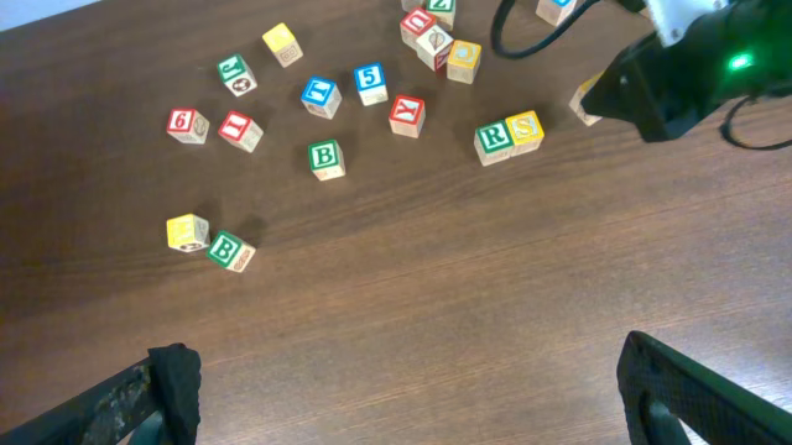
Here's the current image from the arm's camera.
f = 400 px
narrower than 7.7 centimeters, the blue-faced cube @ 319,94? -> yes
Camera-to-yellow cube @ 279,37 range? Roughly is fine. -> 46 centimeters
